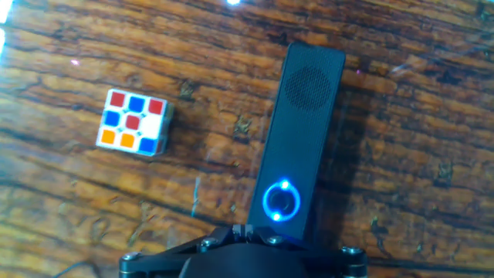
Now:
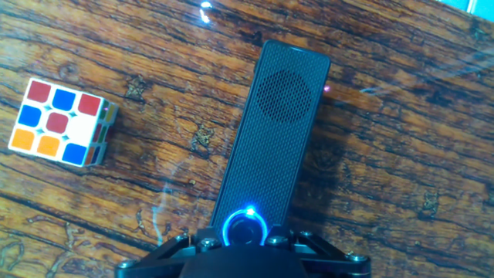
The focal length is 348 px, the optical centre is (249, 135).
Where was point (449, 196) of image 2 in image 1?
[463, 165]
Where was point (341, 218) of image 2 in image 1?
[364, 188]
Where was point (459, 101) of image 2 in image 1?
[468, 79]
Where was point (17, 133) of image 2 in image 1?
[103, 132]
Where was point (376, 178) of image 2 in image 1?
[394, 153]
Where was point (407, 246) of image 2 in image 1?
[425, 211]
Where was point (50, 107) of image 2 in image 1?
[126, 111]
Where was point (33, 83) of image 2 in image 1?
[113, 93]
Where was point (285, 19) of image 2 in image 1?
[306, 20]
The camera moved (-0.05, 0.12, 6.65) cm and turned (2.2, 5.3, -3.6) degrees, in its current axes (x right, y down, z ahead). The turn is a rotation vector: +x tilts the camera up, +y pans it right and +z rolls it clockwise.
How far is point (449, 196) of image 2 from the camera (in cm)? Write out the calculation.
Same point in image 1: (463, 165)
Lens distortion: small
Corrected for the turn = (463, 165) rotated by (-2.2, -5.3, 3.6) degrees = (419, 188)
Shift in x = 419 - 449 = -30 px
Pixels from centre = 419 - 249 = 170 px
Depth = (focal length × move right - pixels from centre × move ahead) / shift = (348 × (-0.05) - 170 × 6.65) / (-30) = (-17.4 - 1130.5) / (-30) = -1147.9 / (-30) = 38.3 cm
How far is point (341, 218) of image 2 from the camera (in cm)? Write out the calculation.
Same point in image 1: (364, 188)
Lens distortion: small
Corrected for the turn = (364, 188) rotated by (-2.2, -5.3, 3.6) degrees = (326, 206)
Shift in x = 326 - 341 = -15 px
Pixels from centre = 326 - 249 = 77 px
Depth = (focal length × move right - pixels from centre × move ahead) / shift = (348 × (-0.05) - 77 × 6.65) / (-15) = (-17.4 - 512.05) / (-15) = -529.45 / (-15) = 35.3 cm
